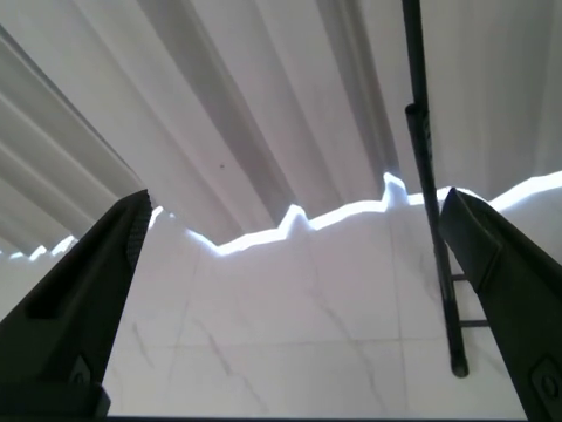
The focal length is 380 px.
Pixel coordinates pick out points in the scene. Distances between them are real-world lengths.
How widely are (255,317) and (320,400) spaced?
0.337 m

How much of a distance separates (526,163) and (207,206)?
1017 millimetres

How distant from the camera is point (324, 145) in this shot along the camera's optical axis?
1.144 meters

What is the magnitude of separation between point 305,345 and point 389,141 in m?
0.664

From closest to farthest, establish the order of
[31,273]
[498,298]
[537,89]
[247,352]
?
[498,298] < [537,89] < [247,352] < [31,273]

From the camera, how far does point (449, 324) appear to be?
41.07 inches

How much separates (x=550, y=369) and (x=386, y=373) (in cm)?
99.6

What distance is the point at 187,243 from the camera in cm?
154.7

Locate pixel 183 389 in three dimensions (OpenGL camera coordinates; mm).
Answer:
(-321, -587, -1226)

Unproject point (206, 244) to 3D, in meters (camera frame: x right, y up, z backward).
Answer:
(-0.298, -0.135, -1.514)

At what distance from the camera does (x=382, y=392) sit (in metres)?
1.026

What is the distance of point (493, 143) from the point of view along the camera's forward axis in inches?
40.85

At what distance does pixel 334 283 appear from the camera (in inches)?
49.08

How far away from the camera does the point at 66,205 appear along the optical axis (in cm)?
158.3

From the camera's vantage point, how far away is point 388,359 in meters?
1.065

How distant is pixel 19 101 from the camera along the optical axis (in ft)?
3.833

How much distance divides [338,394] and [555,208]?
0.837 m

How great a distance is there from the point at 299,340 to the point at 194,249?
0.582 m

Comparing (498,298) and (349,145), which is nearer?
(498,298)

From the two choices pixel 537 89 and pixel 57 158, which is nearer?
pixel 537 89

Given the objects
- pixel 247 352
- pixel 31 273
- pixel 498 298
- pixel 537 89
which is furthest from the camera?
pixel 31 273

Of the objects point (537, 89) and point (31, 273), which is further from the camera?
point (31, 273)

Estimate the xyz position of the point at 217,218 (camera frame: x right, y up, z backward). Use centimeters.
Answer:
(-23.8, -2.9, -140.7)
